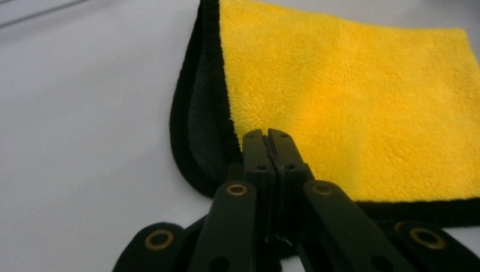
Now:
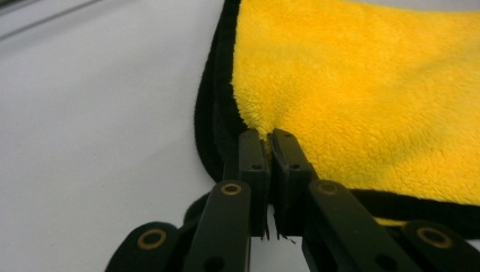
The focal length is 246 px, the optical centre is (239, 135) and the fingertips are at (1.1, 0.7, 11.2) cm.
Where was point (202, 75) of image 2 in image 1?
[177, 83]
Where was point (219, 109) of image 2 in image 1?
[194, 115]
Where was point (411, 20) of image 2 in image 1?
[367, 31]
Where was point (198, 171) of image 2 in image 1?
[174, 176]
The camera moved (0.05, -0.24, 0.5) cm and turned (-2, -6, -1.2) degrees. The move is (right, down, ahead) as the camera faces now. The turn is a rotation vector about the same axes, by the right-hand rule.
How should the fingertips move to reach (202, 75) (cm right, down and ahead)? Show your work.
In image 1: (177, 83)
Lens distortion: small
With the camera's turn undone = (177, 83) rotated by (2, 6, 1.2) degrees = (205, 74)
Shift in x = 205 - 202 = 3 px, too small to triangulate
Estimated depth ≈ 15.1 cm
Right of the camera = (x - centre x) × depth / focal length = (202 - 239) × 15.1 / 246 = -2.3 cm
Down from the camera = (y - centre y) × depth / focal length = (75 - 135) × 15.1 / 246 = -3.7 cm
Offset = (right, down, depth) - fingertips = (-2.3, -3.7, 15.1) - (1.1, 0.7, 11.2) = (-3.4, -4.4, 3.9) cm
Between the fingers? no
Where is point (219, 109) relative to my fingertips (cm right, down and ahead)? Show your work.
In image 1: (194, 115)
Lens distortion: small
With the camera's turn undone = (194, 115) rotated by (2, 6, 1.2) degrees = (221, 106)
Shift in y = 106 - 109 = -3 px, too small to triangulate
Estimated depth ≈ 11.2 cm
Right of the camera = (x - centre x) × depth / focal length = (219 - 239) × 11.2 / 246 = -0.9 cm
Down from the camera = (y - centre y) × depth / focal length = (109 - 135) × 11.2 / 246 = -1.2 cm
Offset = (right, down, depth) - fingertips = (-0.9, -1.2, 11.2) - (1.1, 0.7, 11.2) = (-2.0, -1.9, 0.0) cm
Between the fingers? maybe
